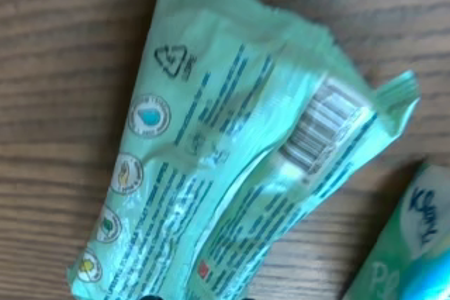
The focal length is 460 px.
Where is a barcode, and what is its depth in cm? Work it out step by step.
Pixel: (329, 116)
Endpoints: (295, 164), (346, 91)
Apparent size = √((346 − 295)² + (164 − 91)²) = 89 px
Physical size ≈ 2.4 cm
Distance = focal length × physical size ÷ apparent size = 460 × 2.4 ÷ 89 = 12.4 cm
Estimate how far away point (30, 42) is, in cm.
15.6
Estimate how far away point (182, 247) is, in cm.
14.3
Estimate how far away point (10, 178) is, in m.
0.18
